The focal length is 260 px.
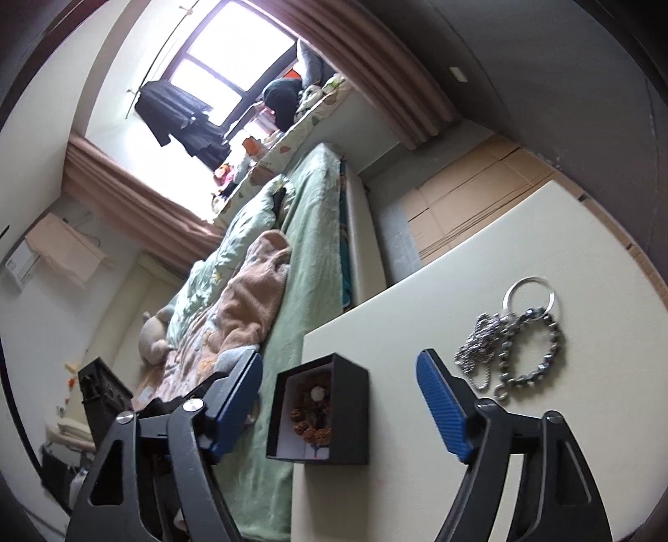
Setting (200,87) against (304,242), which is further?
(200,87)

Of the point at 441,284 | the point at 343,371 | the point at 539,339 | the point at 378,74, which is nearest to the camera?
the point at 539,339

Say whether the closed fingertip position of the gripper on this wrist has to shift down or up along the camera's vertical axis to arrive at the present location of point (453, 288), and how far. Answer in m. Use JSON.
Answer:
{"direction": "up", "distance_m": 0.035}

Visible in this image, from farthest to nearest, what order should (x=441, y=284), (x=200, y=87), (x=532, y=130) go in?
(x=200, y=87)
(x=532, y=130)
(x=441, y=284)

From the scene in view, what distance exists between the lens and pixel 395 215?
1.24 meters

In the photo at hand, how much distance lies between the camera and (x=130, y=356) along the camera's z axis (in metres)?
1.54

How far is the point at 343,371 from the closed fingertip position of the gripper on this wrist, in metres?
0.13

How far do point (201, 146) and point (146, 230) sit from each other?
0.85 metres

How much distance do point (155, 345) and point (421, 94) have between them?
7.051 feet

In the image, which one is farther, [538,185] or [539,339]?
[538,185]

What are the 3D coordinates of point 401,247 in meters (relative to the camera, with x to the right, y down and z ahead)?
(0.276, -0.172, 1.082)

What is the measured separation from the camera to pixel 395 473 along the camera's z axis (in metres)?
0.19

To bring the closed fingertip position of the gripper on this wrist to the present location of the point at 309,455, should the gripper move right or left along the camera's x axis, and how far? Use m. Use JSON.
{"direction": "left", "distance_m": 0.036}

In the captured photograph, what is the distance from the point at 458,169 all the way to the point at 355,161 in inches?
29.76

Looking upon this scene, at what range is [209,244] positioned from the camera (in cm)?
191.9

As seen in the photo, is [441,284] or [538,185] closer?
[441,284]

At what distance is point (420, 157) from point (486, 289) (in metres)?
1.42

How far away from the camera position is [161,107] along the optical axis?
4.326ft

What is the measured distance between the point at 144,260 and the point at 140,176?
0.81 metres

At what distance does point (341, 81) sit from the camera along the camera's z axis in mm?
1169

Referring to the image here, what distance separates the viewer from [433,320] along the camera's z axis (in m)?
0.26

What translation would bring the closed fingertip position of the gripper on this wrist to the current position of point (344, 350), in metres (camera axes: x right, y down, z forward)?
(0.007, 0.048, 0.210)

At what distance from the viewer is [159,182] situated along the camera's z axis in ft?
5.61

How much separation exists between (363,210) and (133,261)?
224.0 centimetres

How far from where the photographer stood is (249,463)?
0.34 metres

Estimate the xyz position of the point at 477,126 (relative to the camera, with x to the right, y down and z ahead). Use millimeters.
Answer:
(792, -917, 1092)

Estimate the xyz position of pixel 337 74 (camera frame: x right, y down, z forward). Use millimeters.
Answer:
(0, -1314, 1184)
